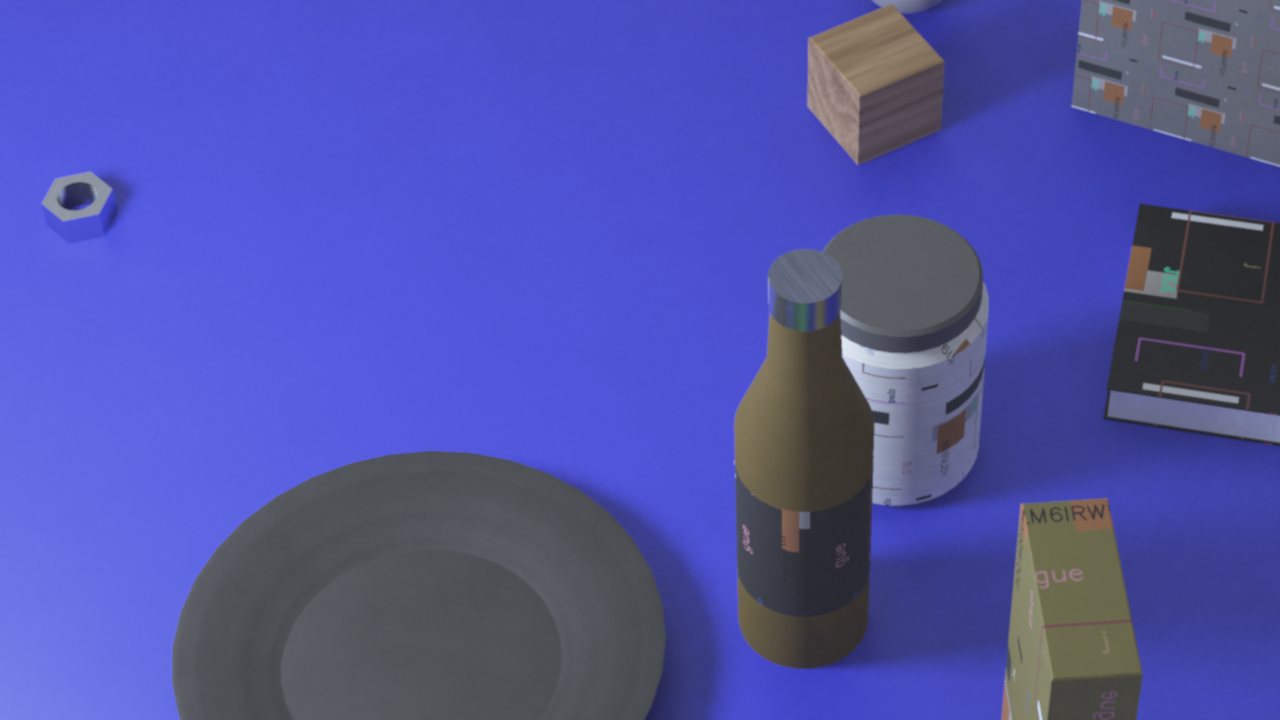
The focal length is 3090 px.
I need to know which of the bottle near (804, 478) and pixel (309, 129) is farther from the camera.
=> pixel (309, 129)
Depth of the jar near (914, 349) from the viewer in feet? Just the number.
=> 4.5
How much distance separates the camera from the nut near (75, 196) in feet? Just the number.
=> 5.3
Could you estimate how far the cube near (875, 84) is from the camera in feet? Just the number.
=> 5.2
